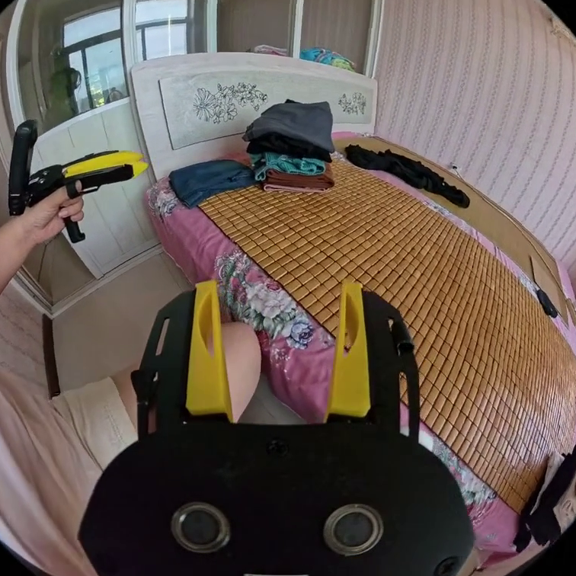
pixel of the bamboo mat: x=408, y=271
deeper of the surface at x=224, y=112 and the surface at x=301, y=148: the surface at x=224, y=112
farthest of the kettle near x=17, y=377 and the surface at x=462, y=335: can't see any kettle
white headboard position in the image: x=217, y=100
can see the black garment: YES
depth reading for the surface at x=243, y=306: 425 millimetres
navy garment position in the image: x=209, y=179
